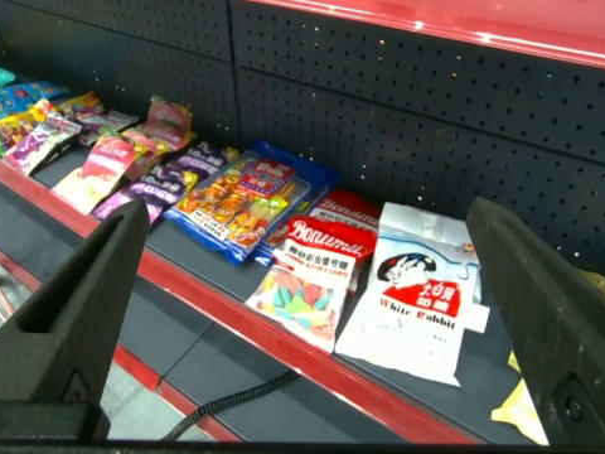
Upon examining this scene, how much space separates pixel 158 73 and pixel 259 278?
50.3 cm

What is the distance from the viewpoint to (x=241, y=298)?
21.56 inches

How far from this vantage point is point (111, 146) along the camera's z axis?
2.420ft

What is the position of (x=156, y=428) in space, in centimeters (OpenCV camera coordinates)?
(-32.4, 45.1, 90.8)

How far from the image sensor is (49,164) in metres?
0.765

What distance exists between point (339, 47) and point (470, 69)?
178 millimetres

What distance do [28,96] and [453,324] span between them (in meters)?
1.003

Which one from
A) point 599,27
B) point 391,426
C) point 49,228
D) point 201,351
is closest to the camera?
point 599,27

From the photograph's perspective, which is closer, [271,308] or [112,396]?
[271,308]

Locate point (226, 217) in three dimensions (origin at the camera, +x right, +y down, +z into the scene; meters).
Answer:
(-0.113, -0.013, 0.614)

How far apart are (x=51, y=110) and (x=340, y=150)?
65.1cm

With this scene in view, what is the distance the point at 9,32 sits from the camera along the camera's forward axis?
101.2cm

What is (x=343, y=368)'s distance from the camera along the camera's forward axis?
0.485 meters

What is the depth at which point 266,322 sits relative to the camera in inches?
20.62

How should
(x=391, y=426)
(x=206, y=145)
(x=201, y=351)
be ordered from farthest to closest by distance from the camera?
(x=201, y=351) > (x=206, y=145) > (x=391, y=426)

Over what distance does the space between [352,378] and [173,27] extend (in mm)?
646

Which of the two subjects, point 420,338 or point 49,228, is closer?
point 420,338

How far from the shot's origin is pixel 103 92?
0.950 metres

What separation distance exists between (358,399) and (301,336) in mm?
95

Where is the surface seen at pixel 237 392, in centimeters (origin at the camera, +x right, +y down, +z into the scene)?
(-13.6, 35.1, 87.0)

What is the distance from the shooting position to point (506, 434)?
434mm

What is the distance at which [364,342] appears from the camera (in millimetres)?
489
